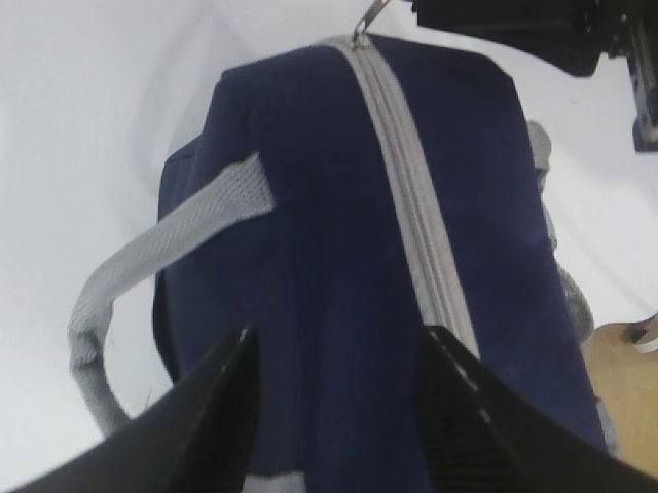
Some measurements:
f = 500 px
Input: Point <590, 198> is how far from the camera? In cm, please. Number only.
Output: 44.9
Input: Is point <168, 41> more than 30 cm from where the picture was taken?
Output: Yes
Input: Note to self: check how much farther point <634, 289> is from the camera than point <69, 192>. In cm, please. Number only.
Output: 10.6
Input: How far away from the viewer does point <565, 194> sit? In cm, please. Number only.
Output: 44.4
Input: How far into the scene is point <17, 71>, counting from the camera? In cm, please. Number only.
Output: 33.8
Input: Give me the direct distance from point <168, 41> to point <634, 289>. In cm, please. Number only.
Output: 43.6
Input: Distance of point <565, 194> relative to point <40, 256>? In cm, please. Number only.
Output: 41.5
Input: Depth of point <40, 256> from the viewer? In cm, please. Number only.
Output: 34.1
